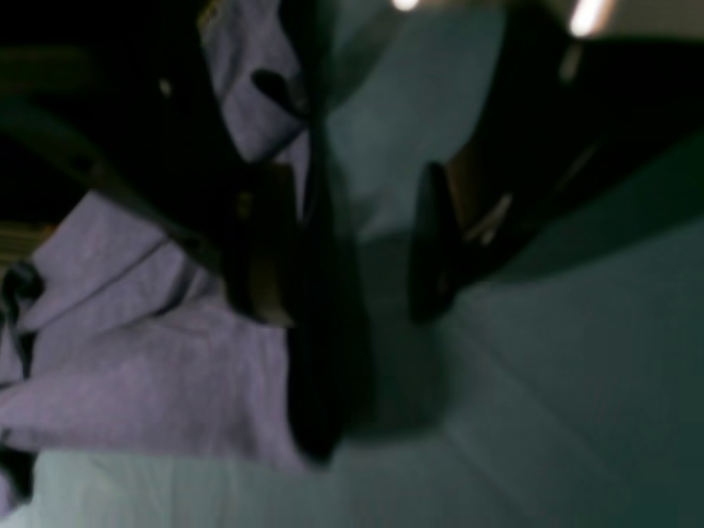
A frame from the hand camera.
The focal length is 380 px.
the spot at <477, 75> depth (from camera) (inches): 5.1
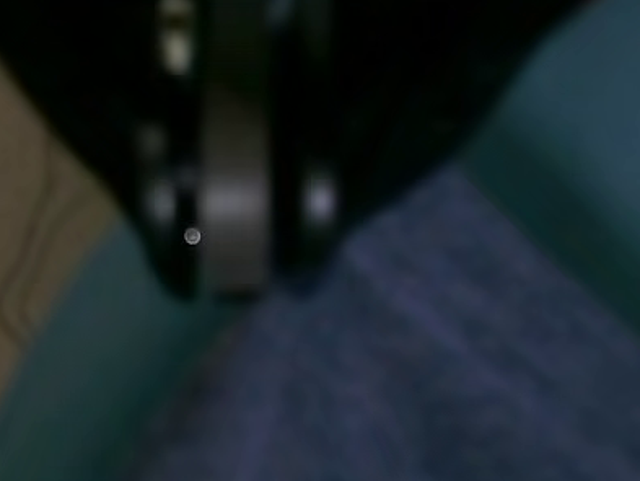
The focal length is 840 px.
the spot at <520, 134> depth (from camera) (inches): 7.9
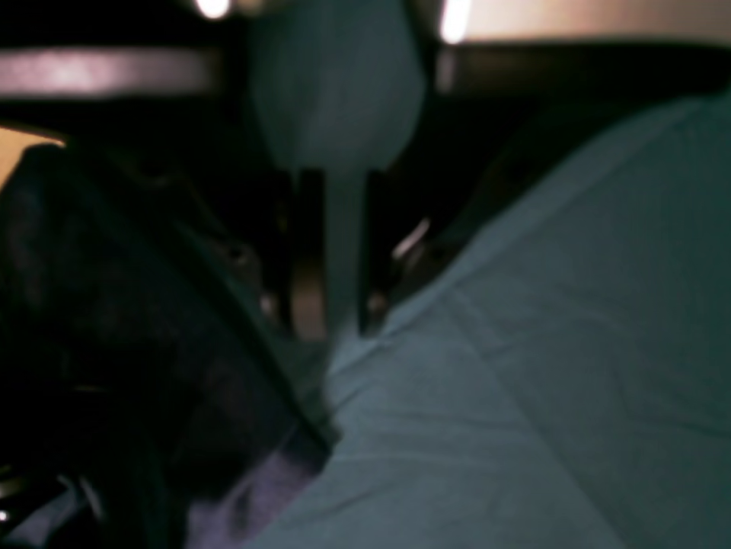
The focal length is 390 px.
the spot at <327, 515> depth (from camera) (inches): 8.8
